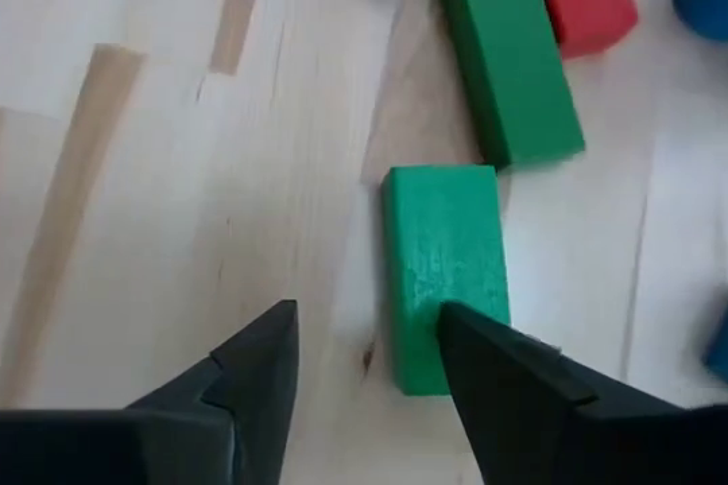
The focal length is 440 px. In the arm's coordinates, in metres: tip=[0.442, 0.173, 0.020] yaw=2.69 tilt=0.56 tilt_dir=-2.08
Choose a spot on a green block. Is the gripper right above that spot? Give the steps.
Green block: at (442, 227)
Where the gripper would land: (371, 319)
Error right in the picture ≈ 0.017 m
Error up in the picture ≈ 0.024 m
Picture right, in the arm's axes = (cos(yaw), sin(yaw)) = (cos(2.69), sin(2.69)) = (-0.900, 0.436)
Picture up, in the arm's axes = (-sin(yaw), cos(yaw)) = (-0.436, -0.900)
Move = error right · picture right + error up · picture up = 0.017 · (-0.900, 0.436) + 0.024 · (-0.436, -0.900) = (-0.026, -0.014) m
Goal = tip + move = (0.442, 0.173) + (-0.026, -0.014) = (0.416, 0.159) m
Distance to move = √((-0.026)² + (-0.014)²) = 0.030 m
Lined up (within 0.02 m)? 0.030 ≥ 0.02, so no
